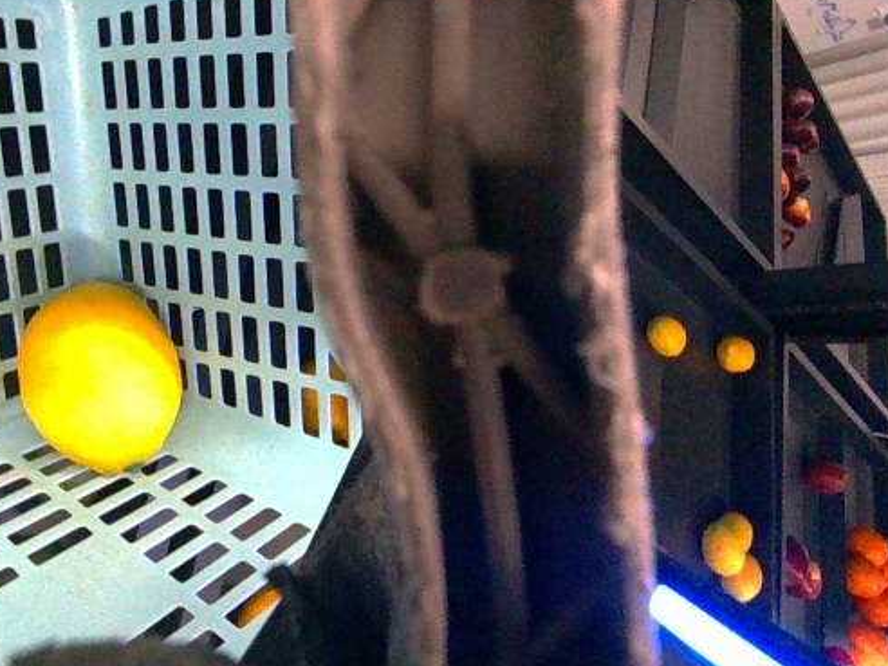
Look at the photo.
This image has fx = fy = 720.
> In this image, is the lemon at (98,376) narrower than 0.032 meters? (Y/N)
N
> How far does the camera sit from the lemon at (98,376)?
291 millimeters
